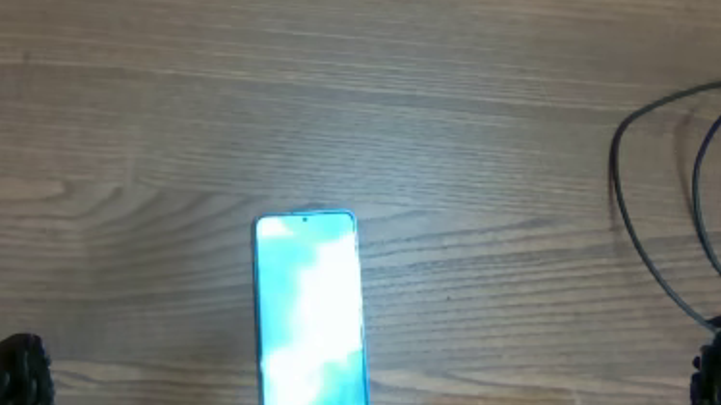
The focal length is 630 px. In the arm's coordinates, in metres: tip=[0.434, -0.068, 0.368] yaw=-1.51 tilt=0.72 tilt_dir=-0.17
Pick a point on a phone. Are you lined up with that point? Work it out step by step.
Phone: at (305, 242)
Going straight down, the gripper lands at: (253, 314)
Offset right in the picture ~ 0.035 m
Offset up in the picture ~ 0.052 m
Picture right, in the arm's axes = (cos(yaw), sin(yaw)) = (cos(-1.51), sin(-1.51)) = (0.061, -0.998)
Picture up, in the arm's axes = (-sin(yaw), cos(yaw)) = (0.998, 0.061)
Move = offset right * picture right + offset up * picture up = 0.035 * (0.061, -0.998) + 0.052 * (0.998, 0.061) = (0.054, -0.032) m
New position = tip + move = (0.434, -0.068) + (0.054, -0.032) = (0.488, -0.100) m
Distance to move = sqrt(0.054**2 + (-0.032)**2) = 0.063 m
Lined up (within 0.02 m)? 0.063 >= 0.02, so no
